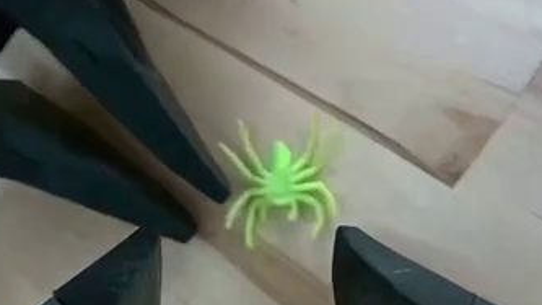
tool tip to the lime-green plastic spider, distance please
Answer in millimeters. Roughly is fine. Answer in JSON. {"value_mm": 26}
